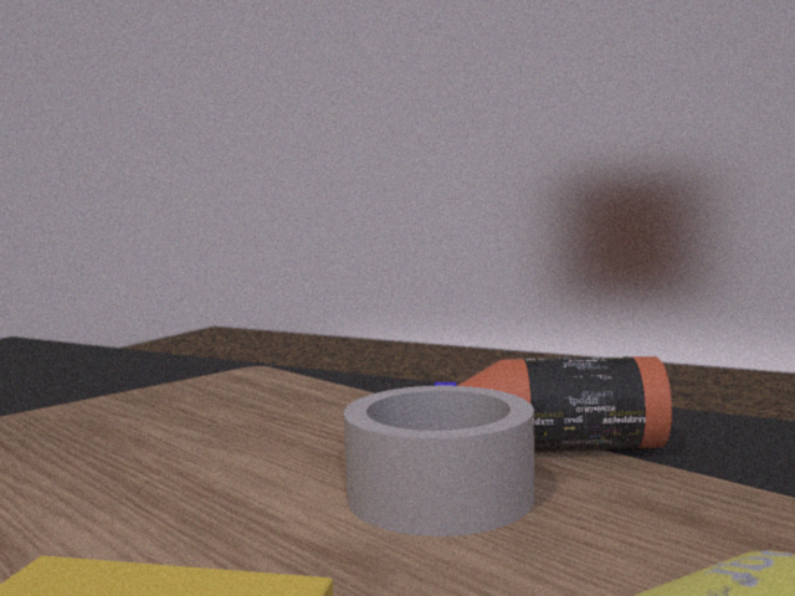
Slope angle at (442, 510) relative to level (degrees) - 90°
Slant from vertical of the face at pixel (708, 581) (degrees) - 76°
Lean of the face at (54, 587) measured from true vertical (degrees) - 90°
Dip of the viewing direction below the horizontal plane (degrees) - 8°
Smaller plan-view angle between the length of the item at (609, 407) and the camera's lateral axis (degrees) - 1°
